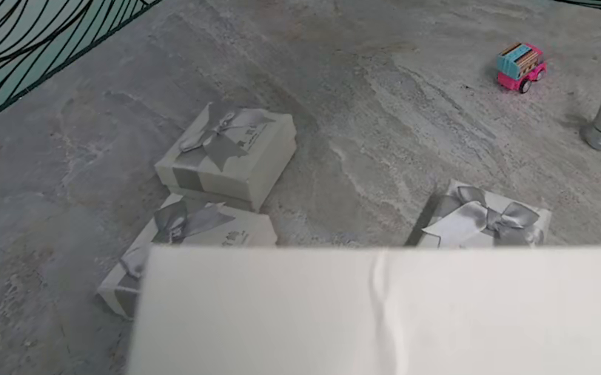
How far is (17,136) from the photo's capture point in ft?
1.683

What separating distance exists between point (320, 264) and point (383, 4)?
0.564 meters

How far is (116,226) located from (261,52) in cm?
22.7

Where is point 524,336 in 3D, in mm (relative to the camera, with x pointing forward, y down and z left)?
(60, 18, -29)

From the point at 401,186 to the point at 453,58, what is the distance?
17.5 cm

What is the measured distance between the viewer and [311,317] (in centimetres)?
6.6

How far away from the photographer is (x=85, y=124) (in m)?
0.510

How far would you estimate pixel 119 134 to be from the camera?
0.490m

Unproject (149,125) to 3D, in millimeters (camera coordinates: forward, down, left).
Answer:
(491, -53, 128)

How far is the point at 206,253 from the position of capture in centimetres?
7.2

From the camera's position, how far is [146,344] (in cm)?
7.0

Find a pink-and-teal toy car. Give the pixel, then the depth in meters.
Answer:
(522, 68), 0.409 meters

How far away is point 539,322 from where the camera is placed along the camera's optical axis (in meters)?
0.060

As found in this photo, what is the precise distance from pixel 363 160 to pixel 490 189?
0.106 meters

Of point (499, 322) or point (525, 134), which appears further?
point (525, 134)

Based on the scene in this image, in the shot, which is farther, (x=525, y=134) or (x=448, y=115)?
(x=448, y=115)

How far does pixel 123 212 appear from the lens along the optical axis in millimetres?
422

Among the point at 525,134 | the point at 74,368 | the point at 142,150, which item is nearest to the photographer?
the point at 74,368
